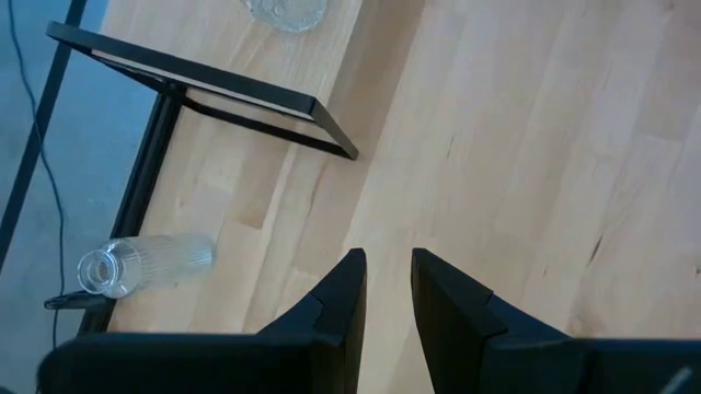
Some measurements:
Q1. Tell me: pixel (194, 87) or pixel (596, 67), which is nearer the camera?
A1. Should be pixel (194, 87).

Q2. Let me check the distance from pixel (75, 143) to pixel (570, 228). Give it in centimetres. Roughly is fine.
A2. I get 171 cm.

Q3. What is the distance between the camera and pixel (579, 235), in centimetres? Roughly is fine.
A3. Roughly 35 cm.

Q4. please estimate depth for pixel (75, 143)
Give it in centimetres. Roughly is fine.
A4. I'd estimate 140 cm.

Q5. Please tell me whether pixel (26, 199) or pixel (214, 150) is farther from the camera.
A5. It would be pixel (26, 199).

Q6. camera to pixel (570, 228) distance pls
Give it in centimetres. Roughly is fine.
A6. It's 35 cm away.

